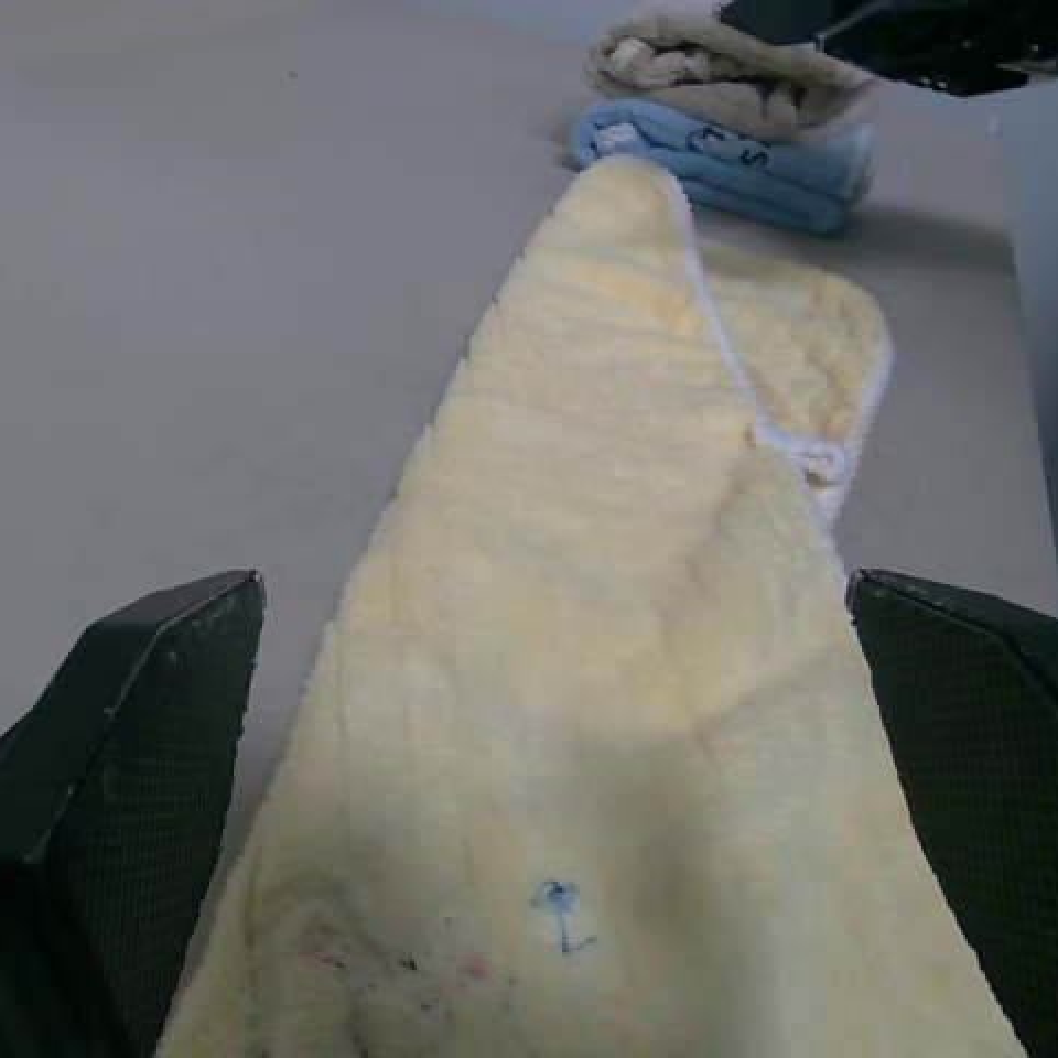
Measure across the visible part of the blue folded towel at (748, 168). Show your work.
True size ~ 15.6 cm
Endpoints: (575, 144), (867, 185)
Size in the image = sqrt((867 - 575)**2 + (185 - 144)**2) = 295 px
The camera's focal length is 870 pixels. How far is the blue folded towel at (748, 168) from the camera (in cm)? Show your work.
Depth = focal length * true size / size in the image = 870 * 15.6 / 295 = 46.0 cm
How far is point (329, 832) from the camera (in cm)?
15.2
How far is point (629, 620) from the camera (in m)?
0.20
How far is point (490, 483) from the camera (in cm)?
23.5
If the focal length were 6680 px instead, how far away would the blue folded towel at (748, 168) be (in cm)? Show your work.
Depth = focal length * true size / size in the image = 6680 * 15.6 / 295 = 353.2 cm
